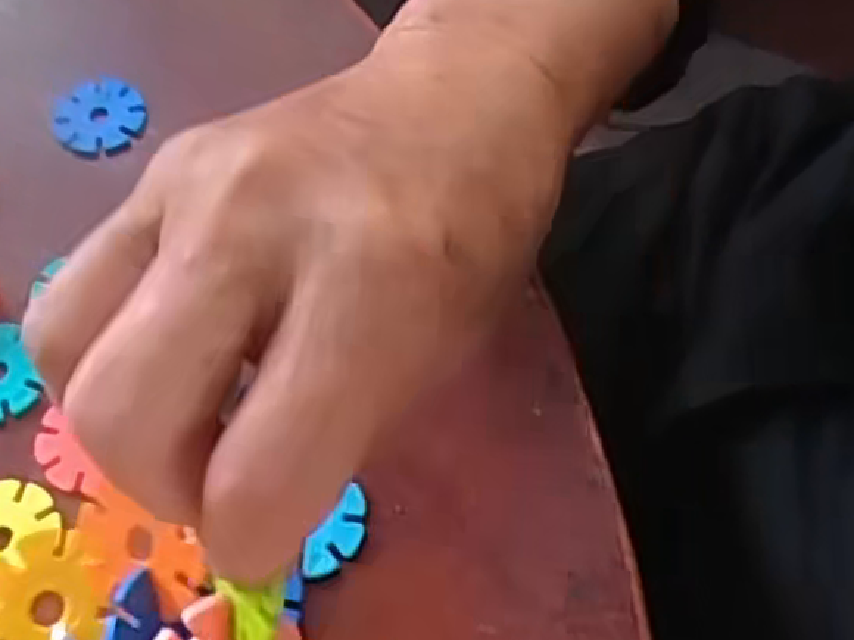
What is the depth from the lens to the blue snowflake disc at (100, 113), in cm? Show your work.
Opposite edges: (52, 118), (148, 118)
Actual span parallel to the image plane: about 3.4 cm
Span in pixels = 148 - 52 = 96 px
Focal length: about 1090 px
Depth = focal length * actual span / span in pixels = 1090 * 3.4 / 96 = 38.6 cm
